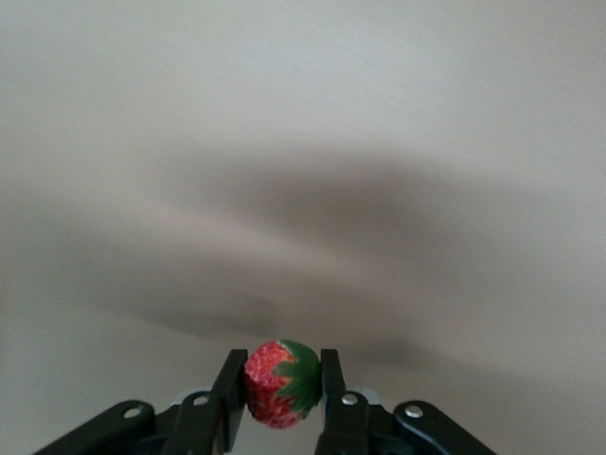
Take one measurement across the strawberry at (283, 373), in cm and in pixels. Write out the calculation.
True size ≈ 3.1 cm
Edge pixels: (283, 339), (283, 427)
Apparent size = 427 - 339 = 88 px
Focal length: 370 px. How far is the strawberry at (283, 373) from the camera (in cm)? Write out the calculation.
Depth = focal length · true size / apparent size = 370 · 3.1 / 88 = 13.0 cm
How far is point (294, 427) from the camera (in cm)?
20.7
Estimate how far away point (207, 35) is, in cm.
15.5
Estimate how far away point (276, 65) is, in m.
0.155
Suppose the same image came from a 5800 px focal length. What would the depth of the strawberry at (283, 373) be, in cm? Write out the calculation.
Depth = focal length · true size / apparent size = 5800 · 3.1 / 88 = 204.3 cm
